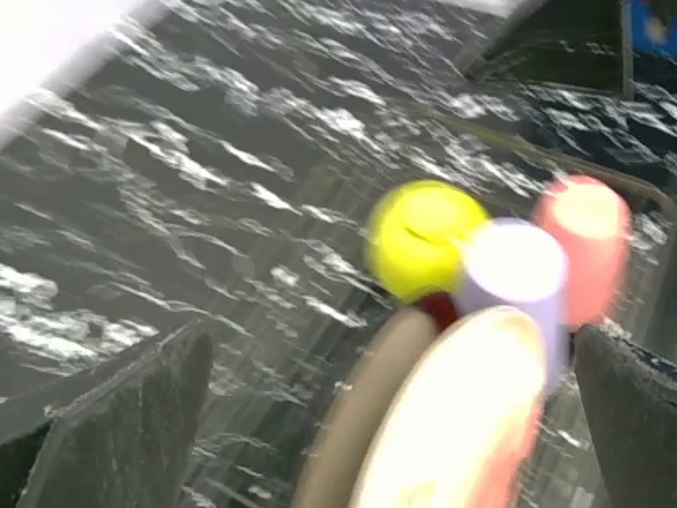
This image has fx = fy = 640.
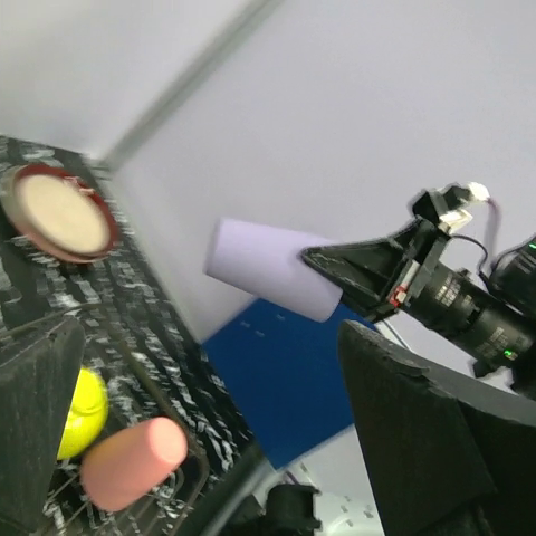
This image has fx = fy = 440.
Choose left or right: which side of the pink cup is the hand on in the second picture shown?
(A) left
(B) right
B
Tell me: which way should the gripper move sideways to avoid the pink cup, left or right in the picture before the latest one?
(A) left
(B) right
A
